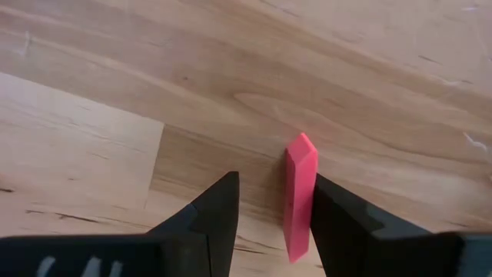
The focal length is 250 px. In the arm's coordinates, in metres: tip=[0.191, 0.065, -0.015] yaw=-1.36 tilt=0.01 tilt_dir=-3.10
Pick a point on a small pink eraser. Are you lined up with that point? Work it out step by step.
Small pink eraser: at (301, 150)
Where the gripper would land: (275, 180)
Offset right in the picture ≈ 0.008 m
Offset up in the picture ≈ 0.020 m
Picture right, in the arm's axes = (cos(yaw), sin(yaw)) = (cos(-1.36), sin(-1.36)) = (0.209, -0.978)
Picture up, in the arm's axes = (-sin(yaw), cos(yaw)) = (0.978, 0.209)
Move = offset right · picture right + offset up · picture up = 0.008 · (0.209, -0.978) + 0.020 · (0.978, 0.209) = (0.021, -0.004) m
New position = tip + move = (0.191, 0.065) + (0.021, -0.004) = (0.212, 0.061) m
Distance to move = √(0.021² + (-0.004)²) = 0.021 m
Lined up (within 0.02 m)? 0.021 ≥ 0.02, so no
